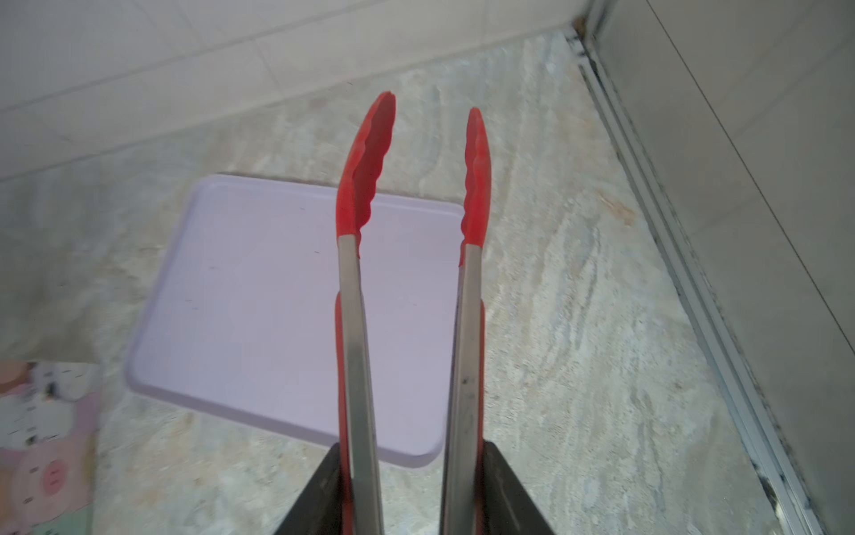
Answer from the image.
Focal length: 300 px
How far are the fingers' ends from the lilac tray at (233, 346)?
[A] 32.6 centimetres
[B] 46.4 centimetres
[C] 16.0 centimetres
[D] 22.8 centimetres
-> A
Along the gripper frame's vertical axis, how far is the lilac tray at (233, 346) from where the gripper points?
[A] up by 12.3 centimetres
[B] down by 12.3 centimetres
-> B
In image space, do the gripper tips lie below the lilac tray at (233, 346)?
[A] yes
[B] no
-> A
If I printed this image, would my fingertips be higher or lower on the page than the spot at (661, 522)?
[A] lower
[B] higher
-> B
